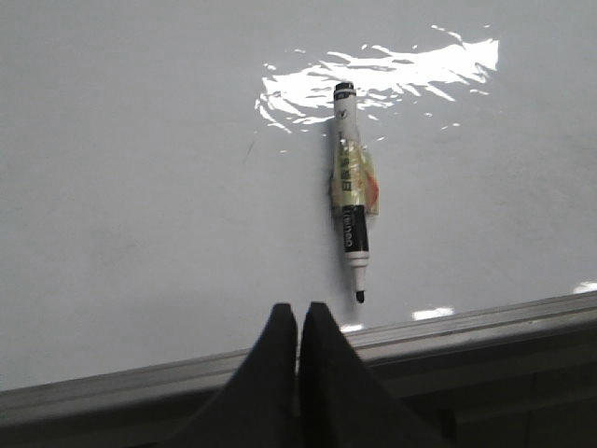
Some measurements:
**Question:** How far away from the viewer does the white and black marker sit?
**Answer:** ~10.7 inches.

